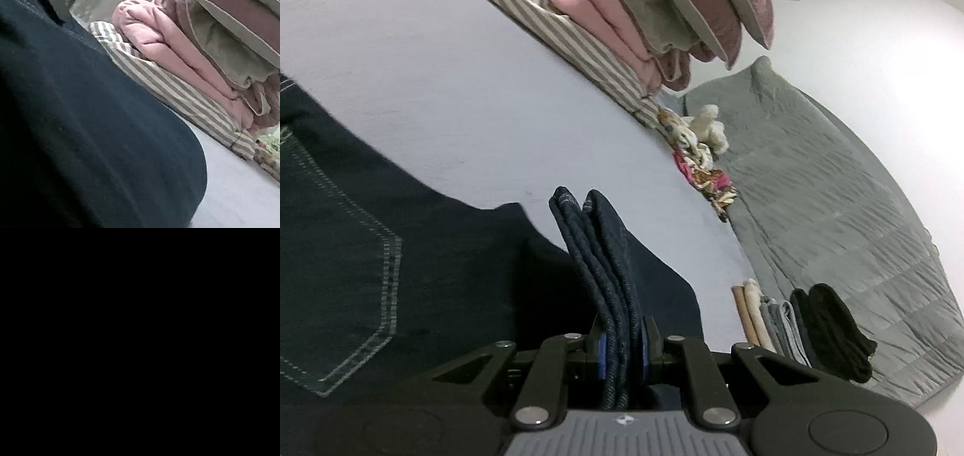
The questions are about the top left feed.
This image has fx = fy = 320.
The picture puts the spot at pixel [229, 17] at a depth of 88.0 cm.
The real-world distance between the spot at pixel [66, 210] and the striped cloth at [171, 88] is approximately 82.4 cm.
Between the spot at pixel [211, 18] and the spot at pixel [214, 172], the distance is 61.9 cm.
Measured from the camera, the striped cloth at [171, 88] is 91.7 cm away.
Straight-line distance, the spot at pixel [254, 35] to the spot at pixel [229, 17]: 9.1 cm.
